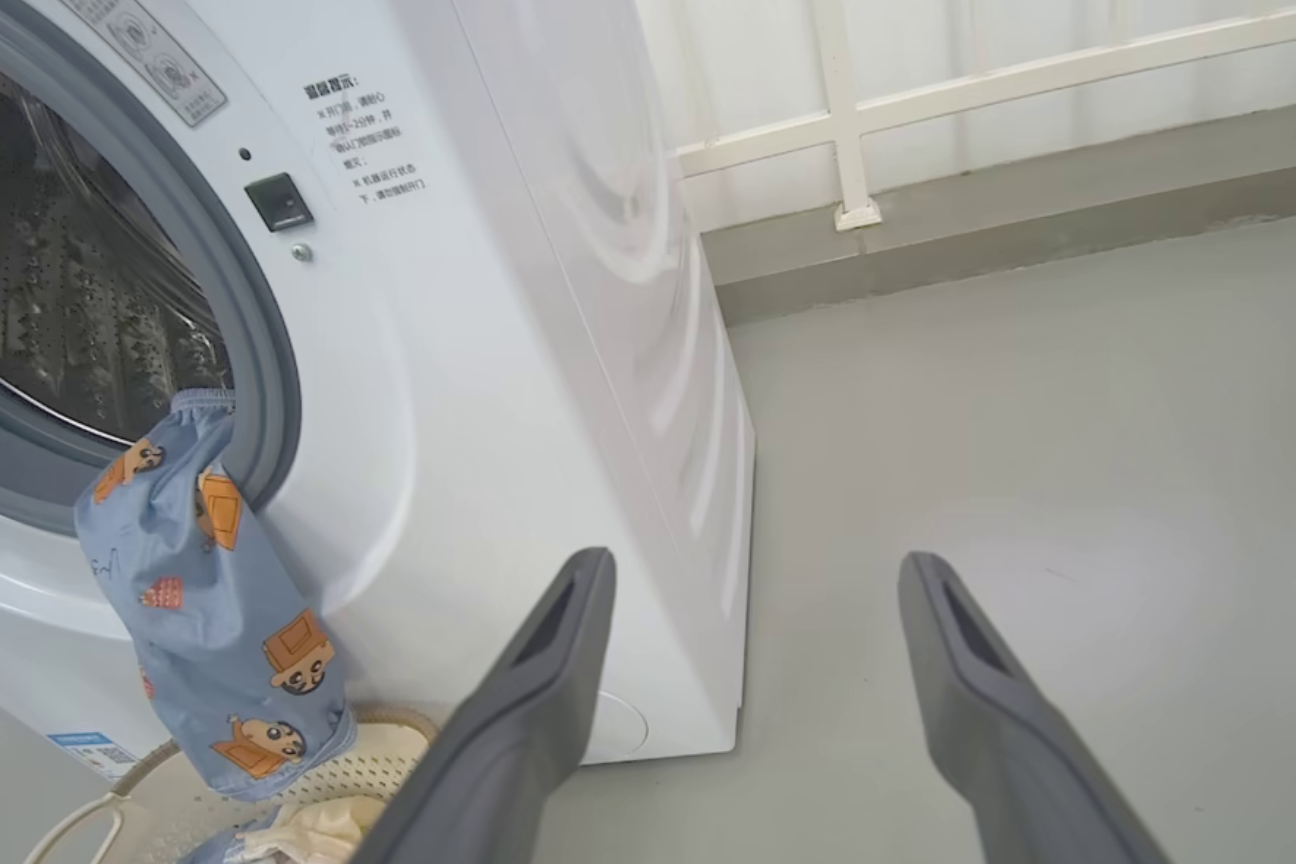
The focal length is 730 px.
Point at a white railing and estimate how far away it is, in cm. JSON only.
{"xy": [855, 114], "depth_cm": 103.2}
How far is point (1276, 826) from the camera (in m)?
0.415
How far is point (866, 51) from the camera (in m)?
1.043
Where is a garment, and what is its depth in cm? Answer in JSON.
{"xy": [237, 653], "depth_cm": 39.9}
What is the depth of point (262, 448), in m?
0.390
